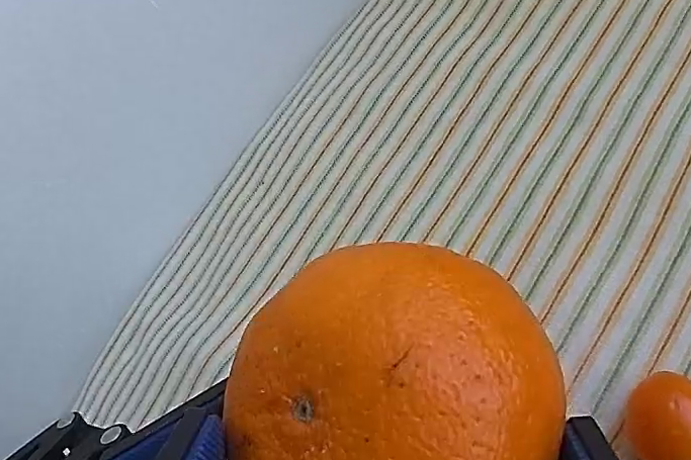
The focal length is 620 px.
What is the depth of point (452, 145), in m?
0.23
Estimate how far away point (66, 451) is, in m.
0.15
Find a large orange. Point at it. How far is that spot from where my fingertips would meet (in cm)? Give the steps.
Where the fingertips would meet: at (386, 437), depth ~ 12.9 cm
Large orange: at (392, 412), depth ~ 9.2 cm
Forward = object depth - fingertip depth = 9.2 - 12.9 = -3.7 cm
Right of the fingertips ~ 0.1 cm
Down from the fingertips ~ -1.4 cm
Total distance = sqrt(forward**2 + right**2 + down**2) = sqrt((-3.7)**2 + 0.1**2 + (-1.4)**2) = 4.0 cm
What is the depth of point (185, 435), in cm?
10.2
